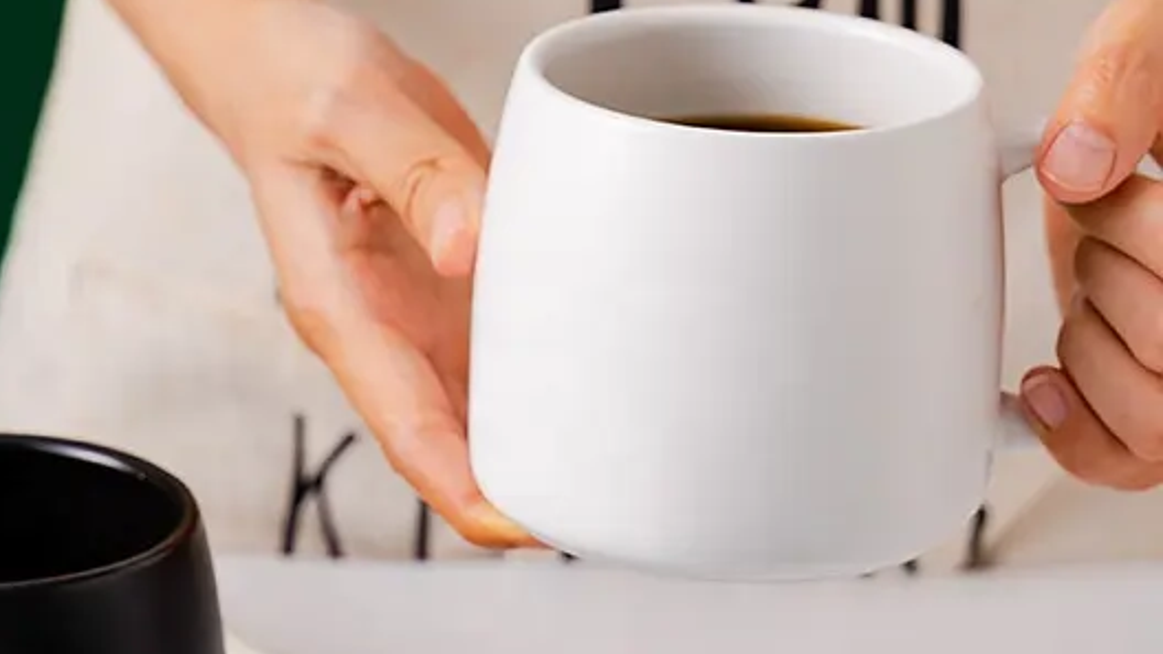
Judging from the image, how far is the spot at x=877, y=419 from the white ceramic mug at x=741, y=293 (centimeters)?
~3.6 centimeters
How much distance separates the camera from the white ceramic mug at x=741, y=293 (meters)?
~0.781 meters
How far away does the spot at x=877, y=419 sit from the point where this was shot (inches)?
~31.4 inches
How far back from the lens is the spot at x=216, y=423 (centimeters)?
~118.2 centimeters
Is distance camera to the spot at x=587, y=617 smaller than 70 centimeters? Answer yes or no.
no
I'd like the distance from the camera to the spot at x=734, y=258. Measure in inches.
~30.6 inches
